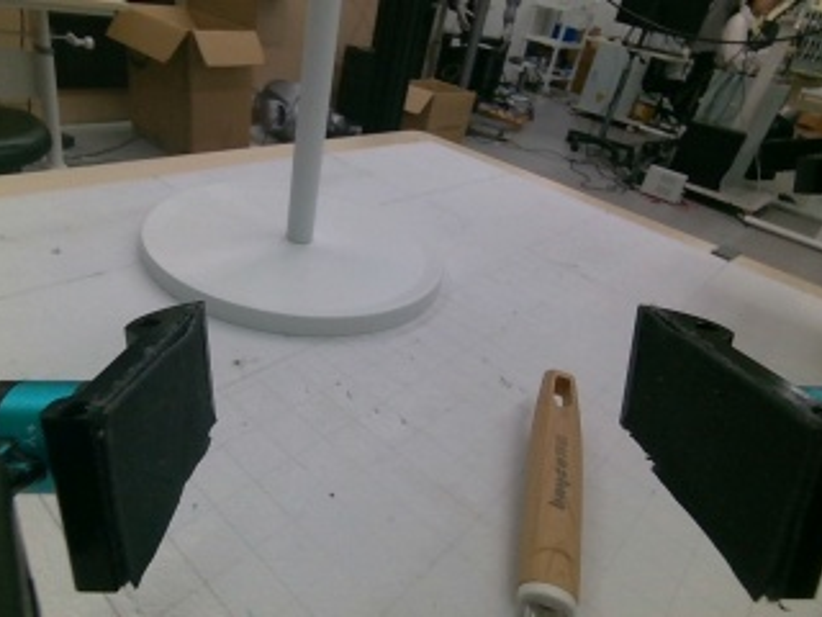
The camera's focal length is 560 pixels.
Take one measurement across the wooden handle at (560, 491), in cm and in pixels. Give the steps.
True size ≈ 1.9 cm
Endpoints: (528, 490), (579, 493)
Apparent size = √((579 − 528)² + (493 − 490)²) = 51 px
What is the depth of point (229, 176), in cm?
51.2
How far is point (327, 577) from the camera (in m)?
0.192
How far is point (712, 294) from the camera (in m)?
0.466
